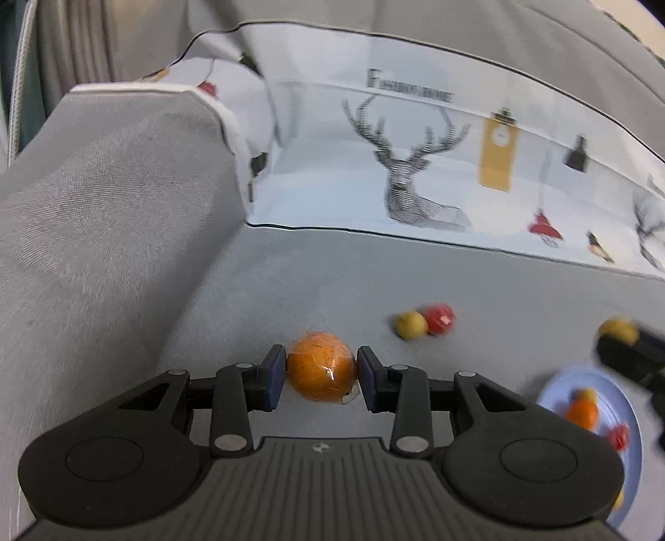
With the camera unmoved, the horizontal direction the red fruit at pixel (439, 316) must move in to be centred is left.
From the small yellow fruit at pixel (410, 323), the spot where the red fruit at pixel (439, 316) is lies, in the camera's frame, 3.1 centimetres to the right, 0.5 centimetres up and 0.4 centimetres forward.
